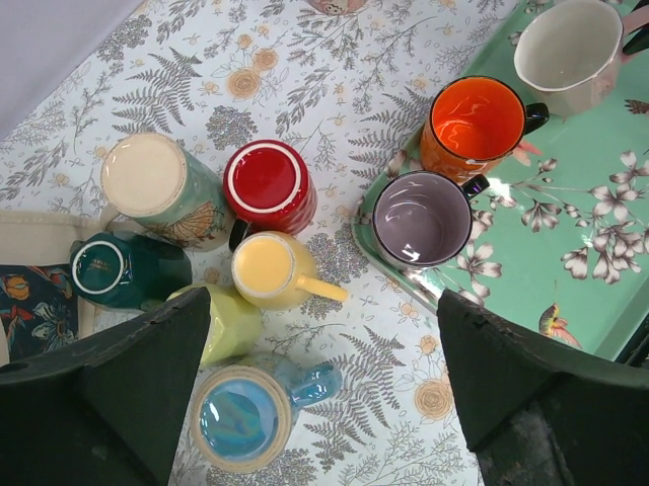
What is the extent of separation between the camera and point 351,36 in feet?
1.59

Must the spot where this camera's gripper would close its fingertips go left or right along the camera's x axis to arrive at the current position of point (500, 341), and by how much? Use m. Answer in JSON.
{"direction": "right", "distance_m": 0.044}

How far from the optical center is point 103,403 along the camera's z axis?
79 mm

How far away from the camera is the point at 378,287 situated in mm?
438

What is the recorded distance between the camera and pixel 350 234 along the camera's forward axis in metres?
0.45

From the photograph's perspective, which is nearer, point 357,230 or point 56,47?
point 357,230

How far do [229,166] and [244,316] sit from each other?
14.4 centimetres

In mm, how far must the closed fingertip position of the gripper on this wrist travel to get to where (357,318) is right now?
293

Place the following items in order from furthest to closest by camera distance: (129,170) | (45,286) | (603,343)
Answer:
1. (603,343)
2. (45,286)
3. (129,170)

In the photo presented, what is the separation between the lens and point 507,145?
37.5cm

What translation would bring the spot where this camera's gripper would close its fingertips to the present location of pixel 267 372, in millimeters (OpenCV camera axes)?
(-47, 86, 181)

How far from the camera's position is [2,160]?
0.48 meters

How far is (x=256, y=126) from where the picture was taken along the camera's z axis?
0.47m

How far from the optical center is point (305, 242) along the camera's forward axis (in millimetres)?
450

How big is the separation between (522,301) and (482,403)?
14.24 inches

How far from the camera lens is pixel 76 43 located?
490 mm

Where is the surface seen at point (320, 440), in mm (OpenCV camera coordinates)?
(-5, 206, 417)

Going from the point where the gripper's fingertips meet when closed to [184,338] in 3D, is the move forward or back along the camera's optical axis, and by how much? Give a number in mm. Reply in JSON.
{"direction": "back", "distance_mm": 27}

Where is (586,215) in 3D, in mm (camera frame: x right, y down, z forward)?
(289, -35, 434)

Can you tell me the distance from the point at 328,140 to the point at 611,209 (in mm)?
328

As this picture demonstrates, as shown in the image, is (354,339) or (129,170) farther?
(354,339)

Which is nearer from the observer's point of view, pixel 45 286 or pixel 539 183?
pixel 45 286

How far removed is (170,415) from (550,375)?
3.87 inches

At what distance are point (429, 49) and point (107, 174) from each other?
388 mm

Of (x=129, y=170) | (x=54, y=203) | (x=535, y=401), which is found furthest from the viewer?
(x=54, y=203)

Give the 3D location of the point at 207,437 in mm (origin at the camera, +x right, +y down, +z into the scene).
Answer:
(-95, 153, 313)

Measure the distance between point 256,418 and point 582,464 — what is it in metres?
0.28
